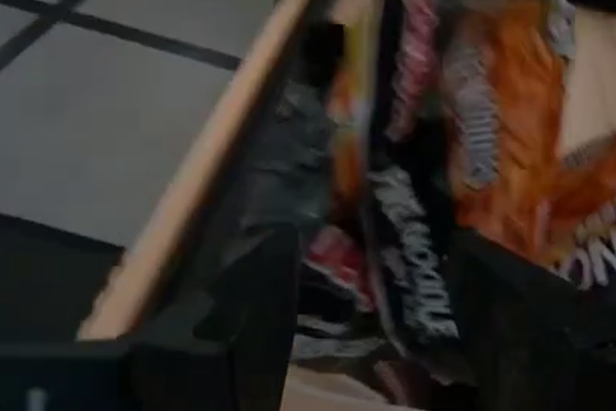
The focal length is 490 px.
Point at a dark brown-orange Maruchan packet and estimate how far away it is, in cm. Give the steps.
Location: (509, 50)
Endpoints: (442, 83), (562, 96)
Apparent span = √((562 − 442)² + (96 − 83)²) = 121 px
Physical span ≈ 3.6 cm
Distance from the camera = focal length × physical span / apparent span = 490 × 3.6 / 121 = 14.6 cm
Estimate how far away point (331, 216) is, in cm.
15.2
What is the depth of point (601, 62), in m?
0.416
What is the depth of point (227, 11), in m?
1.624
